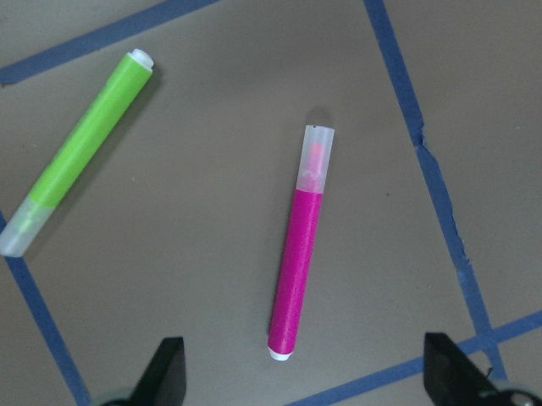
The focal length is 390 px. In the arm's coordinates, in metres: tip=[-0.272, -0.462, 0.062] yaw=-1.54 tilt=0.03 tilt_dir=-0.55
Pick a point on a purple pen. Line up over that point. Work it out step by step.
Purple pen: pixel (303, 215)
Going straight down, the gripper lands at: (292, 298)
Gap right in the image ≈ 0.006 m
Gap up in the image ≈ 0.046 m
Image right, in the arm's axes = (cos(yaw), sin(yaw)) = (cos(-1.54), sin(-1.54)) = (0.031, -1.000)
Image up, in the arm's axes = (-sin(yaw), cos(yaw)) = (1.000, 0.031)
Move = gap right × image right + gap up × image up = 0.006 × (0.031, -1.000) + 0.046 × (1.000, 0.031) = (0.046, -0.005) m
New position = tip + move = (-0.272, -0.462) + (0.046, -0.005) = (-0.226, -0.467) m
Distance to move = √(0.046² + (-0.005)²) = 0.046 m
Lined up already (within 0.02 m)? 0.046 ≥ 0.02, so no
